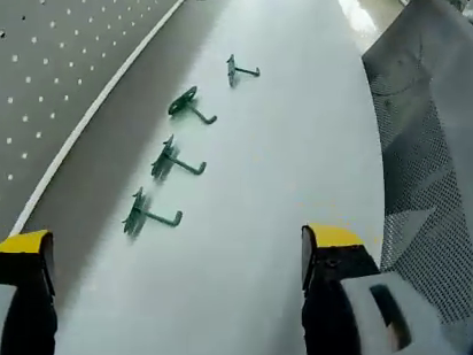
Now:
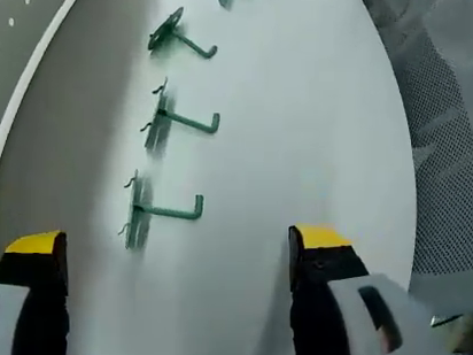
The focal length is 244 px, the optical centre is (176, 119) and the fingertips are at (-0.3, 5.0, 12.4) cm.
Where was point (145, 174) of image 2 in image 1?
[148, 193]
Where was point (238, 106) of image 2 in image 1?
[223, 159]
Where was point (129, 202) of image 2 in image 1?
[132, 205]
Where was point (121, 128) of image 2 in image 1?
[137, 170]
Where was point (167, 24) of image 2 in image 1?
[183, 97]
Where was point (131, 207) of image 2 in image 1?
[132, 208]
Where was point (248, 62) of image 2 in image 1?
[239, 129]
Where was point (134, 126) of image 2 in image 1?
[148, 164]
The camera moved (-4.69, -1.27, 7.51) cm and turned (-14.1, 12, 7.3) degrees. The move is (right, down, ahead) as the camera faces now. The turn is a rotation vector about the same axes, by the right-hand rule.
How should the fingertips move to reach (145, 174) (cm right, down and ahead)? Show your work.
Match in image 1: (148, 193)
Lens distortion: small
With the camera's turn undone = (148, 193) rotated by (14.1, -12, -7.3) degrees = (103, 139)
Shift in x = 103 - 145 = -42 px
Pixels from centre = 103 - 176 = -73 px
Depth = (focal length * move right - pixels from centre * move ahead) / shift = (244 * (-4.69) - (-73) * 7.51) / (-42) = (-1144.36 - (-548.23)) / (-42) = -596.13 / (-42) = 14.2 cm
Right of the camera = (x - centre x) * depth / focal length = (145 - 176) * 14.2 / 244 = -1.8 cm
Down from the camera = (y - centre y) * depth / focal length = (174 - 119) * 14.2 / 244 = 3.2 cm
Offset = (right, down, depth) - fingertips = (-1.8, 3.2, 14.2) - (-0.3, 5.0, 12.4) = (-1.5, -1.8, 1.8) cm
Between the fingers? no
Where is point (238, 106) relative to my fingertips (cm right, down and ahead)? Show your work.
Match in image 1: (223, 159)
Lens distortion: small
With the camera's turn undone = (223, 159) rotated by (14.1, -12, -7.3) degrees = (172, 95)
Shift in x = 172 - 238 = -66 px
Pixels from centre = 172 - 176 = -4 px
Depth = (focal length * move right - pixels from centre * move ahead) / shift = (244 * (-4.69) - (-4) * 7.51) / (-66) = (-1144.36 - (-30.04)) / (-66) = -1114.32 / (-66) = 16.9 cm
Right of the camera ≈ 4.4 cm
Down from the camera ≈ -1.0 cm
Offset = (right, down, depth) - fingertips = (4.4, -1.0, 16.9) - (-0.3, 5.0, 12.4) = (4.7, -6.0, 4.5) cm
Between the fingers? no
